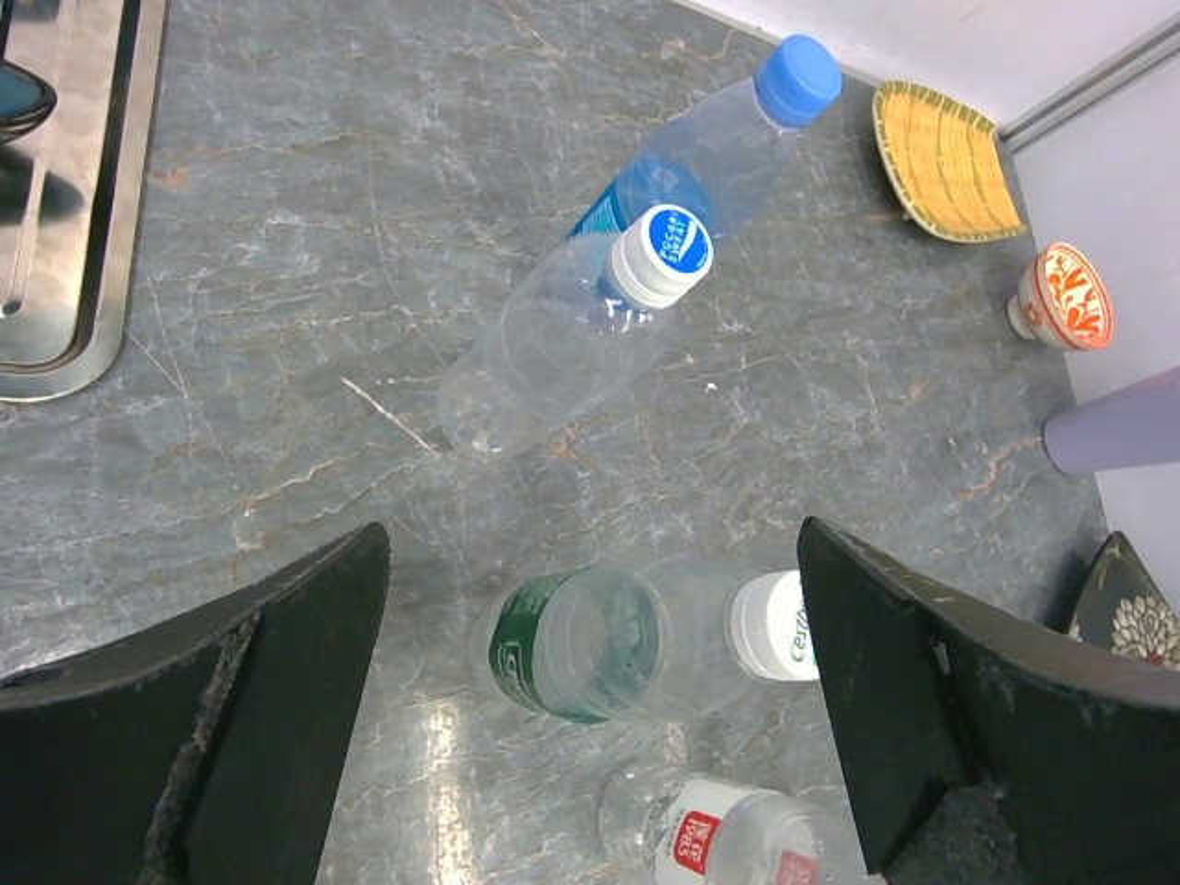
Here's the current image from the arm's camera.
Prompt: The location of the yellow plate @ <935, 142>: how do I move the patterned dish @ <1059, 305> there, using the camera's left/right, up/down and forward/back?
Response: left 139 millimetres, then up 163 millimetres, then back 18 millimetres

Prompt: Moving the patterned dish @ <1059, 305> toward the blue-labelled bottle @ <714, 161>: is that a move to the left or to the right in this view?
Response: left

Prompt: Camera directions only: what left/right, up/down and forward/back move takes the blue-labelled bottle @ <714, 161> to the very short bottle @ <579, 330>?
Response: left 60 millimetres, then down 86 millimetres, then back 51 millimetres

Prompt: Estimate the width of the very short bottle @ <579, 330>: is it below 36 millimetres?
Response: no

